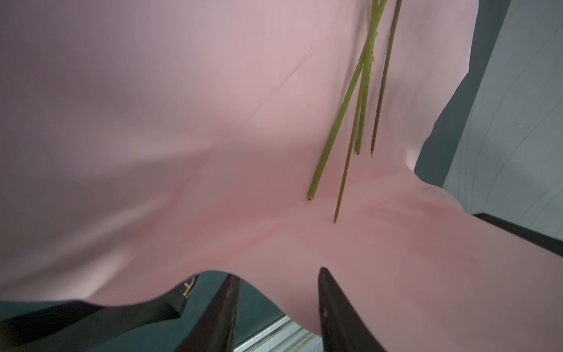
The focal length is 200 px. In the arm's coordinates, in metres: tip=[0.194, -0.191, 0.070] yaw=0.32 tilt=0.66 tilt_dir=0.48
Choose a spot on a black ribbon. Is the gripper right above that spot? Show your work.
Black ribbon: at (91, 314)
Spot straight below the gripper: (226, 222)
Offset right in the image ≈ -0.077 m
Offset up in the image ≈ -0.022 m
Image right, in the arm's axes = (cos(yaw), sin(yaw)) = (cos(0.32), sin(0.32)) = (0.949, 0.315)
Image up, in the arm's axes = (-sin(yaw), cos(yaw)) = (-0.315, 0.949)
Move = offset right × image right + offset up × image up = -0.077 × (0.949, 0.315) + (-0.022) × (-0.315, 0.949) = (-0.066, -0.045) m
Goal = tip + move = (0.194, -0.191) + (-0.066, -0.045) = (0.128, -0.236) m
Length of the move = √((-0.066)² + (-0.045)²) = 0.080 m
Lined up (within 0.02 m)? 0.080 ≥ 0.02, so no
